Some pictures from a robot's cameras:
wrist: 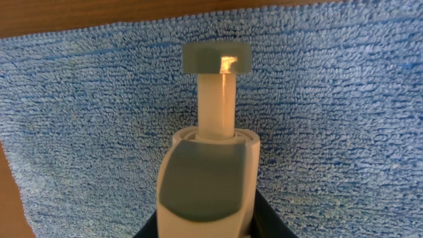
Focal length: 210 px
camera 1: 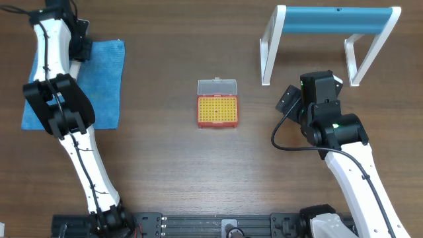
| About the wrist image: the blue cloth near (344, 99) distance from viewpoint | 8.8 cm |
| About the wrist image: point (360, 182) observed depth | 9.8 cm |
